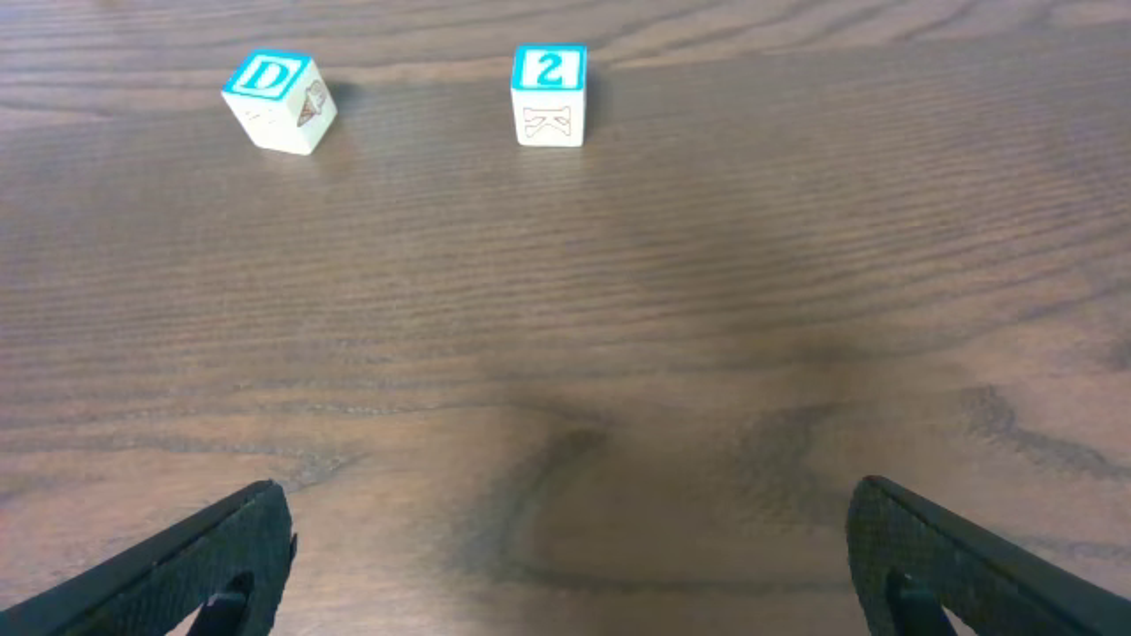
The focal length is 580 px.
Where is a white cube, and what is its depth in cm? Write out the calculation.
Position in the image: (276, 94)
Endpoints: (245, 127), (321, 76)
Size in pixels = sqrt((321 - 245)**2 + (127 - 76)**2) = 92 px
Actual size ~ 4.0 cm
Distance from the camera = focal length * actual size / size in pixels = 580 * 4.0 / 92 = 25.2 cm
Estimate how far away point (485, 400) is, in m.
0.200
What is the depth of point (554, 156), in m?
0.254
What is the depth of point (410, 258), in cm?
23.0
